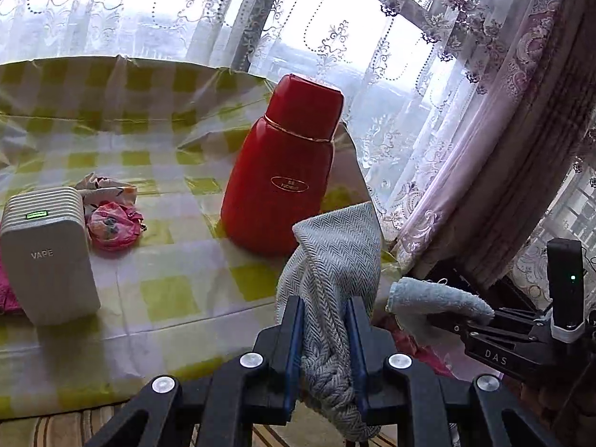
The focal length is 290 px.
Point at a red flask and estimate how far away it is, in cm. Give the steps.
Position in the image: (278, 178)
Endpoints: (240, 151), (326, 182)
Apparent size = sqrt((326 - 240)^2 + (182 - 151)^2) = 91 px
Real size ≈ 11.5 cm
Depth = focal length * real size / apparent size = 290 * 11.5 / 91 = 36.6 cm
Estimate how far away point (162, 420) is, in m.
0.050
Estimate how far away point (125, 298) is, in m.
0.249
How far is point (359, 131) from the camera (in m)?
1.006
